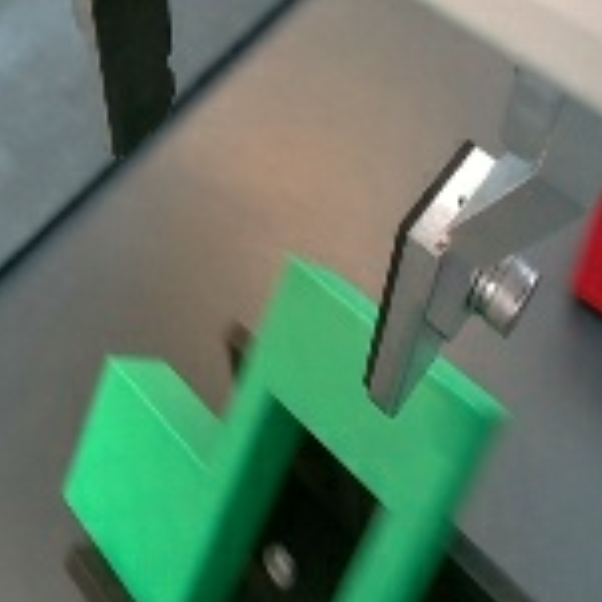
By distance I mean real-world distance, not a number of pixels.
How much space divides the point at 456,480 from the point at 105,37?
12.2 centimetres

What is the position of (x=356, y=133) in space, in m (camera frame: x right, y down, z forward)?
(0.029, -0.067, 0.345)

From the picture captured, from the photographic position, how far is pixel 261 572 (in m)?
0.22

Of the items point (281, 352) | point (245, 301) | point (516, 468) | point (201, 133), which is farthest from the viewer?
point (201, 133)

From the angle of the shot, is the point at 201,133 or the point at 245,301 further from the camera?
the point at 201,133

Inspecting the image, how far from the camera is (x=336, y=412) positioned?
0.17m

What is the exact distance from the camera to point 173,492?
0.19 m

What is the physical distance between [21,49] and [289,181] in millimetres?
153

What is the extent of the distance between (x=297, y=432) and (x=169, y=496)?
44 mm

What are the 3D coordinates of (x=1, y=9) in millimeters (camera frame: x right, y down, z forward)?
(-159, -117, 322)

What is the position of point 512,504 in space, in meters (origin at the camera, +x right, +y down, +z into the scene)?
(0.078, 0.057, 0.238)

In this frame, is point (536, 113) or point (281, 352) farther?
point (281, 352)

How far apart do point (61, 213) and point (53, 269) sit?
0.091 ft

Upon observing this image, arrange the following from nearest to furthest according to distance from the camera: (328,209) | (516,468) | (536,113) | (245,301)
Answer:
1. (536,113)
2. (516,468)
3. (245,301)
4. (328,209)

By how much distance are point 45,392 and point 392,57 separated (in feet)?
0.78

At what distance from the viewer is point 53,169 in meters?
0.33

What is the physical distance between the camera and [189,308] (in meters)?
0.29

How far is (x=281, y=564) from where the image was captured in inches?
8.52

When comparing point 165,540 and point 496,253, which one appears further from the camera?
point 165,540

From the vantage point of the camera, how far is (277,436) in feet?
0.64

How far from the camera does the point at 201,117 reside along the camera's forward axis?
1.190ft

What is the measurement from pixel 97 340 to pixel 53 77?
11.9 cm

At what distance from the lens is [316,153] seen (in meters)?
0.34
